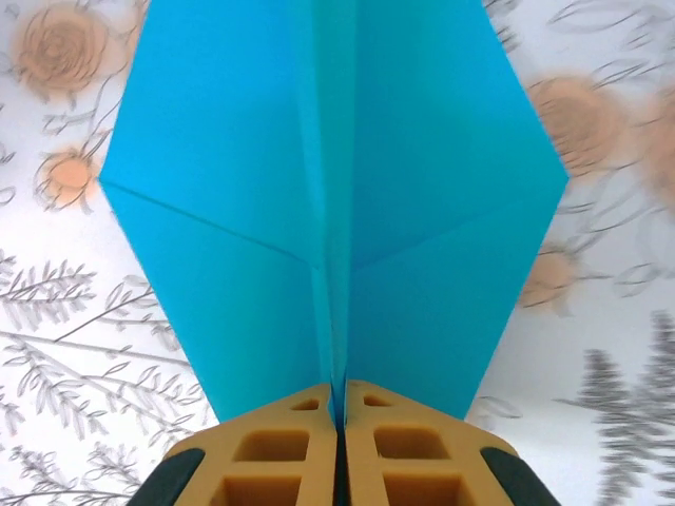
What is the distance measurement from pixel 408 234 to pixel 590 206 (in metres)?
0.053

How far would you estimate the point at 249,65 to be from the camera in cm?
9.2

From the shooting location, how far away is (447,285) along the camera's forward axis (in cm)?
9.8

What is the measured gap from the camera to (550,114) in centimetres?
11.1

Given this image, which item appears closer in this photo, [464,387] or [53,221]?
[464,387]

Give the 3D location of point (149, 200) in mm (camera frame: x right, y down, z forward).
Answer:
(-43, -12, 94)

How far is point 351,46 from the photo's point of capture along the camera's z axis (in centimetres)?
9.4

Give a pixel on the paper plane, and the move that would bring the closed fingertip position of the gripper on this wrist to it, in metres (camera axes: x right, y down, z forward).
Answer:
(338, 190), offset (-0.001, -0.048, 0.003)

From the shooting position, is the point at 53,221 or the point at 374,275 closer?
the point at 374,275

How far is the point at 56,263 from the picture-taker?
0.128 m

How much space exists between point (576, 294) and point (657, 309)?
0.021 m

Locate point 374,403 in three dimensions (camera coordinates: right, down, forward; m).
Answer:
(0.007, 0.030, 0.082)

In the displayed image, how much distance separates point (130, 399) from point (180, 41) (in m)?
0.102

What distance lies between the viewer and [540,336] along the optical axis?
11.2 centimetres

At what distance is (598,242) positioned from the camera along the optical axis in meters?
0.110

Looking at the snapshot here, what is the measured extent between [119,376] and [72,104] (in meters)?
0.084

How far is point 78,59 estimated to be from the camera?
125mm

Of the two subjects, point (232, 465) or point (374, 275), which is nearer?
point (232, 465)
